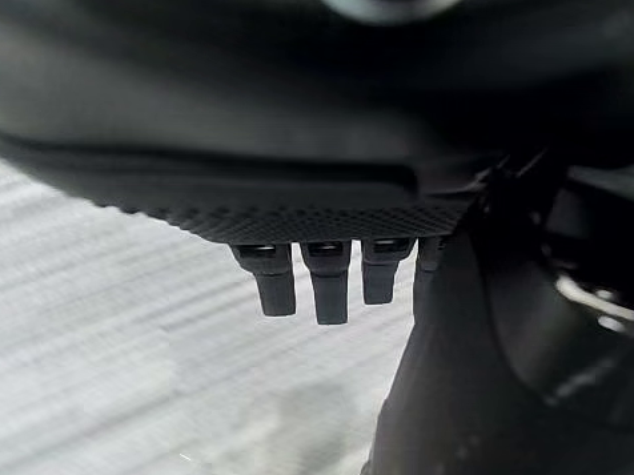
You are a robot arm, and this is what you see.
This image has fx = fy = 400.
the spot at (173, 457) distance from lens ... 50.0 centimeters
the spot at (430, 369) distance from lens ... 6.9 centimeters
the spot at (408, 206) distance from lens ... 7.8 centimeters
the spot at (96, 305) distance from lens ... 58.5 centimeters
